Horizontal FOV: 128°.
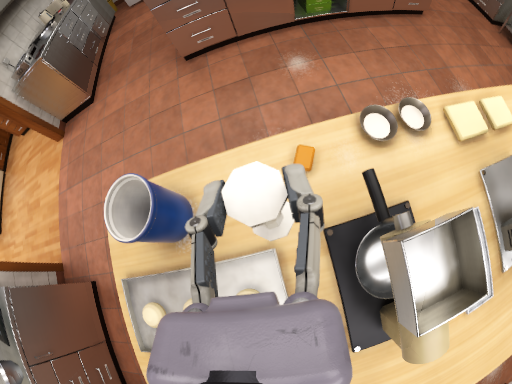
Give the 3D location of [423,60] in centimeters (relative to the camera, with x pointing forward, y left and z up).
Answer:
(138.5, -146.3, 114.8)

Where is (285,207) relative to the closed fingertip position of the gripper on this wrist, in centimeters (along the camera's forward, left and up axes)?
(7.0, -2.6, -1.1)

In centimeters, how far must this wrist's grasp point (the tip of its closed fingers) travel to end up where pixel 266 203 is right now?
1.0

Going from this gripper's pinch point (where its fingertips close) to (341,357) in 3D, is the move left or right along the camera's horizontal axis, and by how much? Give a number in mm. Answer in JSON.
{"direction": "right", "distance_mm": 20}

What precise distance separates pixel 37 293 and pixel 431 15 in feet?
14.261

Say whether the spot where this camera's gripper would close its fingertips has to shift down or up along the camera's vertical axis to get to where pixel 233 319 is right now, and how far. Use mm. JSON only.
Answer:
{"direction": "down", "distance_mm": 31}

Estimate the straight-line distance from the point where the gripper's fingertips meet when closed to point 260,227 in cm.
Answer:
7.3

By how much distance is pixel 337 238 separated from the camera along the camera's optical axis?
42.1 centimetres

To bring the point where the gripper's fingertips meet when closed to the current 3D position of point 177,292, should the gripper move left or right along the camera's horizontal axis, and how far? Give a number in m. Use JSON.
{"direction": "left", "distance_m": 0.179}

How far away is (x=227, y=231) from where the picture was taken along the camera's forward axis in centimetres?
47.9

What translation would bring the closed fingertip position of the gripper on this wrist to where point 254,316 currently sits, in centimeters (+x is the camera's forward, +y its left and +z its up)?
(-7.7, 0.0, -2.9)

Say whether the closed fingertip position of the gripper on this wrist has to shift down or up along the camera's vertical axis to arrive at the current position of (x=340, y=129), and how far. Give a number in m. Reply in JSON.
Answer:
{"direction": "up", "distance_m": 0.143}

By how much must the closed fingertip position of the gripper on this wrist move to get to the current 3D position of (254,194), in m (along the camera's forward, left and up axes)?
(-0.005, 0.000, 0.002)

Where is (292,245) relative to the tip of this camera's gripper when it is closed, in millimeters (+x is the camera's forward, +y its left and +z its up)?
(318, -74, -105)

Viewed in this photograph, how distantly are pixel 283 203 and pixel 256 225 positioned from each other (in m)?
0.019

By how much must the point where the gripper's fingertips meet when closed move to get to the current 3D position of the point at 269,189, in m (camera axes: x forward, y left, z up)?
(-0.006, -0.008, 0.004)

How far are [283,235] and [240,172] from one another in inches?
3.48

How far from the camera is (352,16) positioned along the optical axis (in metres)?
1.600

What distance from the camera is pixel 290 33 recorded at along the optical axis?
166.7 cm

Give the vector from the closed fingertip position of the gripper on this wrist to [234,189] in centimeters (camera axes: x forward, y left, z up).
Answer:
(-0.2, 1.1, 0.4)
